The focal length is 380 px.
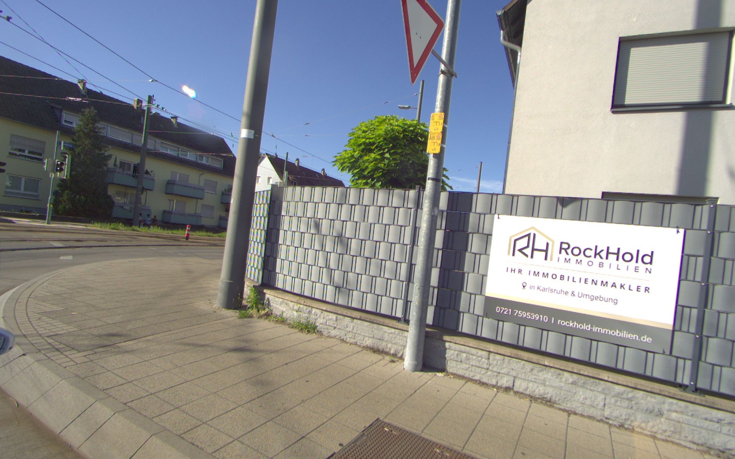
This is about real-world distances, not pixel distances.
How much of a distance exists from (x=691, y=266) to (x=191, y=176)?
4431 cm

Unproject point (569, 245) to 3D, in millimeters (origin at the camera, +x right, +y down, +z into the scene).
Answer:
(1846, 48, 3475)

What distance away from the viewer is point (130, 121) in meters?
37.9

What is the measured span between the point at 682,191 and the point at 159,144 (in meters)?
41.5

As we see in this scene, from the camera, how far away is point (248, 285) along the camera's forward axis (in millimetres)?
5920

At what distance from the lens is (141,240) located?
1727 centimetres

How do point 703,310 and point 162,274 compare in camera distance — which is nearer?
point 703,310

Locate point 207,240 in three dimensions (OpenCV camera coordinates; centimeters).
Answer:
(-1000, 5, 2331)

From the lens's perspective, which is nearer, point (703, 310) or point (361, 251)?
point (703, 310)

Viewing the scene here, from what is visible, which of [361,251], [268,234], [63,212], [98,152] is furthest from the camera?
[98,152]

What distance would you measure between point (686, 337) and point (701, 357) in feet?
0.54

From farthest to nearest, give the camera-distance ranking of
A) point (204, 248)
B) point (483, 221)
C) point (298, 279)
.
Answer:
point (204, 248), point (298, 279), point (483, 221)

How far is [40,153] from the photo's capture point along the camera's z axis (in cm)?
2893

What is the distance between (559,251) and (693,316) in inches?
42.2

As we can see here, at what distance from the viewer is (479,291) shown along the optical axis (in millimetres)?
3847

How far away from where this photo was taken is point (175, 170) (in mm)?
39136

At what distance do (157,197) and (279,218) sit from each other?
38.0 m

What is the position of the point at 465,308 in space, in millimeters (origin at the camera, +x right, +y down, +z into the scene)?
(993, 683, 3905)

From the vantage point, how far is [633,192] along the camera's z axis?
7.16 m

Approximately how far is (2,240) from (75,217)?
790 inches

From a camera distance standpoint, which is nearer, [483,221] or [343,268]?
[483,221]

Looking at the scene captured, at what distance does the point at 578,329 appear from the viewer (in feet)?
11.1

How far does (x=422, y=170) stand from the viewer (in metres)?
6.27
